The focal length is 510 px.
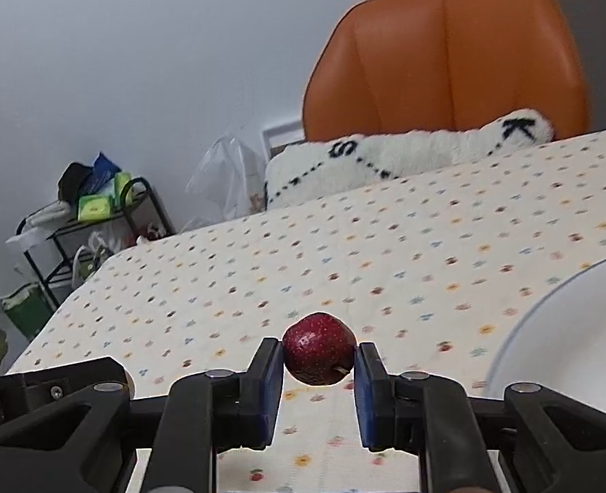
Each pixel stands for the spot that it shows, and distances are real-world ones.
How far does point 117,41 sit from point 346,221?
159.5cm

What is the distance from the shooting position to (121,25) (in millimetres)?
1650

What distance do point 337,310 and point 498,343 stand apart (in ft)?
0.38

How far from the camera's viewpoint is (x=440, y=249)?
364mm

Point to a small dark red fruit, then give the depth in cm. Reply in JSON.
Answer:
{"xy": [318, 357], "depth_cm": 13.7}

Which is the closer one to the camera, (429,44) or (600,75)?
(429,44)

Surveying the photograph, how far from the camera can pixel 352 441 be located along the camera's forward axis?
242mm

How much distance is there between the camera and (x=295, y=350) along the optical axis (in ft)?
0.46

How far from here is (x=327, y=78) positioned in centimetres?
82.2

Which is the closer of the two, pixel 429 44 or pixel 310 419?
pixel 310 419

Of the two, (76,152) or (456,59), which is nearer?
(456,59)

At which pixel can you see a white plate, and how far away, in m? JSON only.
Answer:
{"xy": [582, 298], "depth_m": 0.218}

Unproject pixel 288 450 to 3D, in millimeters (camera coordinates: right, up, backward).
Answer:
(-8, -105, -250)

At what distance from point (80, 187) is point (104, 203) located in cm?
14.9

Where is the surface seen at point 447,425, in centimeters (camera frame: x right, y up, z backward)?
(2.4, -3.0, -7.9)

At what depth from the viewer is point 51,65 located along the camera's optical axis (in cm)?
176.2

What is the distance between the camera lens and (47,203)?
209.6 cm

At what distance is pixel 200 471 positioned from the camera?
6.4 cm

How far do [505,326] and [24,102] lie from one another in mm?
2141
